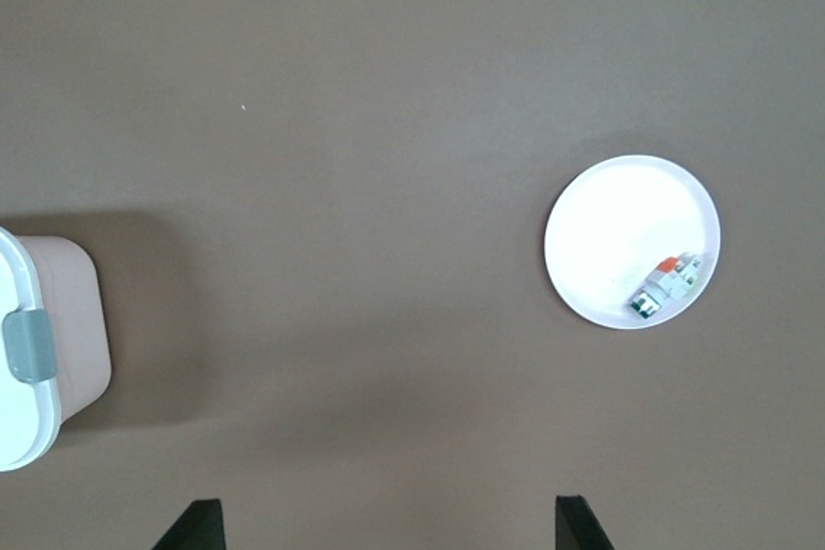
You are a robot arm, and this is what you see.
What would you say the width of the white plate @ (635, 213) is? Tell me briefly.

18.5 cm, roughly.

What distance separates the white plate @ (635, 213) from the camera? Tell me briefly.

Approximately 60.7 cm.

